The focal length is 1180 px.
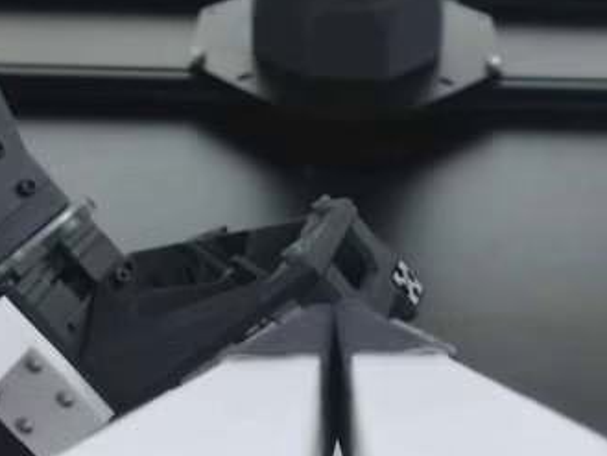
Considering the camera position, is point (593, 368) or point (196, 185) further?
point (196, 185)

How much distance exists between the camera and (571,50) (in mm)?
824

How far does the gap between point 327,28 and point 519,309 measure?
0.233m

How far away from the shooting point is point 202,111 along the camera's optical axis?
2.469 ft

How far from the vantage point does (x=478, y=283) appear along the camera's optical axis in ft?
1.960

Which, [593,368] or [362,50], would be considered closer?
[593,368]

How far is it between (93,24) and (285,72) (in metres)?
0.187

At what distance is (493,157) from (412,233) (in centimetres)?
9.6

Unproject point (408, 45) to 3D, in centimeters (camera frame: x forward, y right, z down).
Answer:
(73.4, 6.5, -11.3)

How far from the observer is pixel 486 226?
64.2 cm

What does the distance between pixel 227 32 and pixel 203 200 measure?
171 millimetres

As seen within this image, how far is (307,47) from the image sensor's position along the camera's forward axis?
73.1cm

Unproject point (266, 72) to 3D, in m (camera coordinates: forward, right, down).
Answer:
(0.746, -0.023, -0.097)

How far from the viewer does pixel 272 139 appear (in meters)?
0.724

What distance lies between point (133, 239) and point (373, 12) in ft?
0.673

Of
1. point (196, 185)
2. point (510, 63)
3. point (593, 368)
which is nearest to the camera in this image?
point (593, 368)

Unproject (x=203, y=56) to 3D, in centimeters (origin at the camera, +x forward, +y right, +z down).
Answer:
(76.2, -6.4, -11.0)

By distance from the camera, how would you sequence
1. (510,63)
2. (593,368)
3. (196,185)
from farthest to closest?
(510,63)
(196,185)
(593,368)

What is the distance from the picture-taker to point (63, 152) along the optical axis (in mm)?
711

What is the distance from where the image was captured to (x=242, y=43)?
2.557 feet

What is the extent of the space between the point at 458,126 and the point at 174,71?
0.609 ft

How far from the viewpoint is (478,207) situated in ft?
2.155
